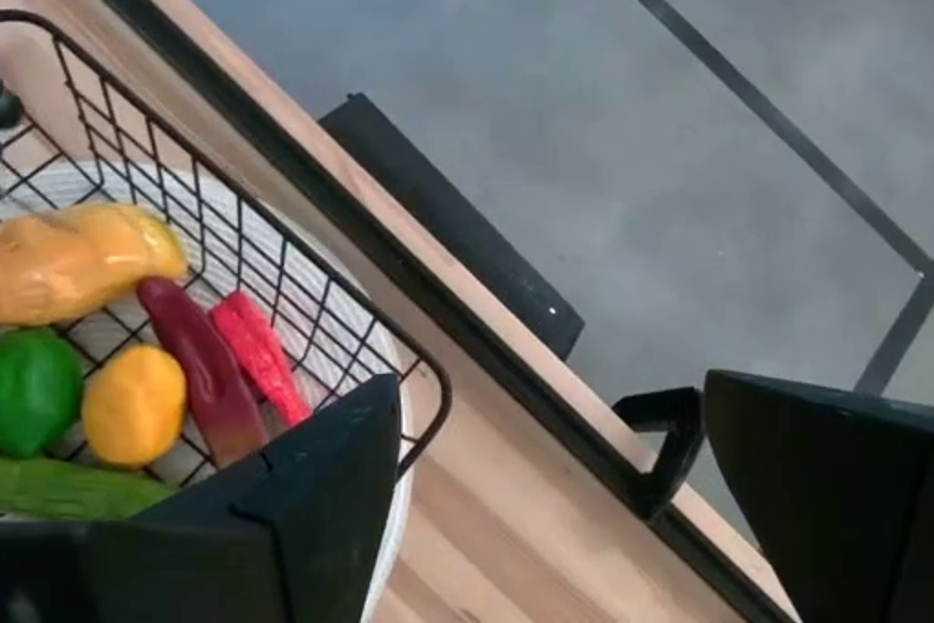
Query: How far to the side of the end effector does the large orange-yellow fruit near <132, 404> lie?
A: left by 0.21 m B: right by 0.21 m
Result: A
Query: Is the basket near <319, 303> inside 0.2 m of the manipulator's finger tips?
A: No B: Yes
Result: A
Query: Should the end effector go left or right so it's aligned with the cucumber near <43, 488>?
A: right B: left
Result: B
Query: how far do I still have to push forward to be even with the cucumber near <43, 488>
A: 0.09 m B: 0.15 m
Result: B
